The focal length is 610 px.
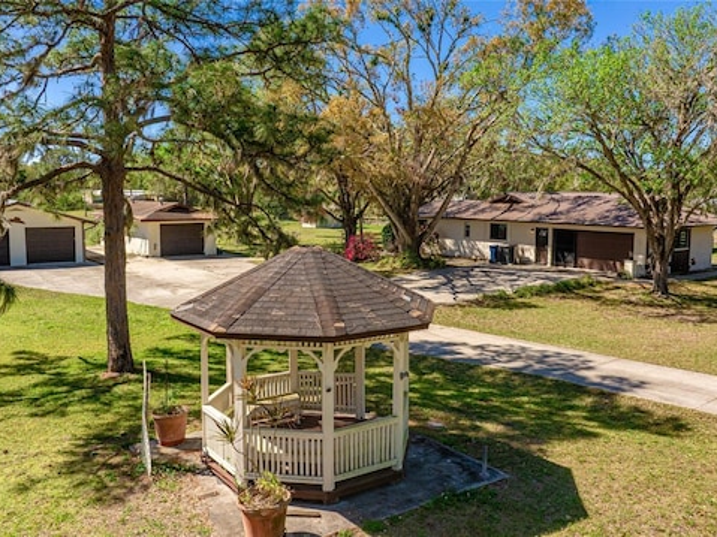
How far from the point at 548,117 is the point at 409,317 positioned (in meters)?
15.1

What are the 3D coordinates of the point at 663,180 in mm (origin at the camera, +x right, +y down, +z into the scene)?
(10071, -2914, 20219)

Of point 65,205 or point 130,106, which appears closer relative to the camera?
point 130,106

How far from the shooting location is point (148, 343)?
17.0m

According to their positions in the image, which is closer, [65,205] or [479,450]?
[479,450]

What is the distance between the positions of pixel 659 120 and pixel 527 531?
17333 millimetres

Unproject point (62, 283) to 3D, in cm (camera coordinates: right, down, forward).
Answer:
(-1305, 66, 2640)

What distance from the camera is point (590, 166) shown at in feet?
76.0

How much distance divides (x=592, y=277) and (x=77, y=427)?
78.9ft

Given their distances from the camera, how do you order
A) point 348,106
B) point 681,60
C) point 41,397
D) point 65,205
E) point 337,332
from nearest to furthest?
point 337,332 → point 41,397 → point 65,205 → point 681,60 → point 348,106

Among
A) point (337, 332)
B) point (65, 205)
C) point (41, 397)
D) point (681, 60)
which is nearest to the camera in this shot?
point (337, 332)

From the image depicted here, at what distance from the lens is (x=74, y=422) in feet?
35.5

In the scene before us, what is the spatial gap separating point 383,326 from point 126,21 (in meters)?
9.71

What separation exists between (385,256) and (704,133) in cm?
1969

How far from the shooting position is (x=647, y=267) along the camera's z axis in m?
29.0

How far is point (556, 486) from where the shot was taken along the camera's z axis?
336 inches

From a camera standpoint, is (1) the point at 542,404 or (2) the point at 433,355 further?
(2) the point at 433,355

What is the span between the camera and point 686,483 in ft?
28.4

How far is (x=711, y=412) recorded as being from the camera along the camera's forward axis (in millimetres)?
11858

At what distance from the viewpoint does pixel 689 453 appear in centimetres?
975

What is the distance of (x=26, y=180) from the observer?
13106 mm

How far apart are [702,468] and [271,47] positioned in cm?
1079

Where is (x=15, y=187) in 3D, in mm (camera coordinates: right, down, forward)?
(-6794, -1601, 11866)
